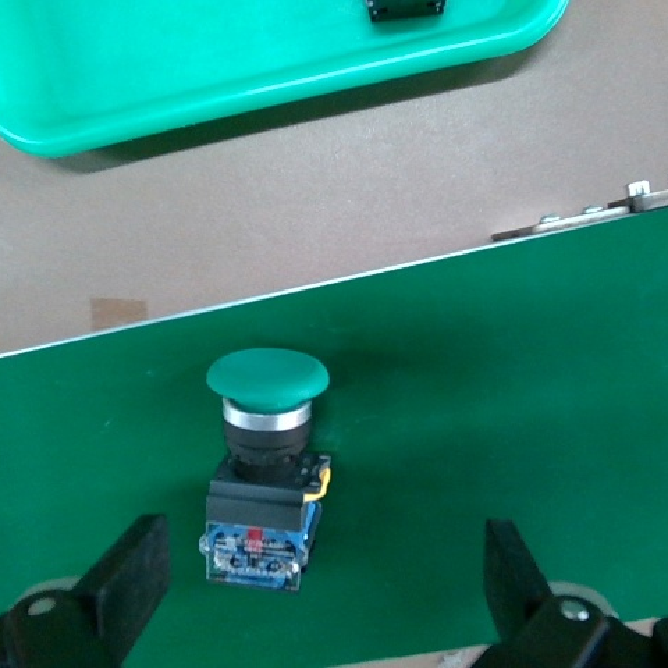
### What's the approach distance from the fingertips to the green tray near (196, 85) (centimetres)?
10.1

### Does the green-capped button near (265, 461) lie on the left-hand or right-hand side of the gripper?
left

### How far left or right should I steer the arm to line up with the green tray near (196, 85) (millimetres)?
left 66

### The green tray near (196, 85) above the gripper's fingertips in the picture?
yes

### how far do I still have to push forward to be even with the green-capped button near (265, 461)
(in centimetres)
1.0

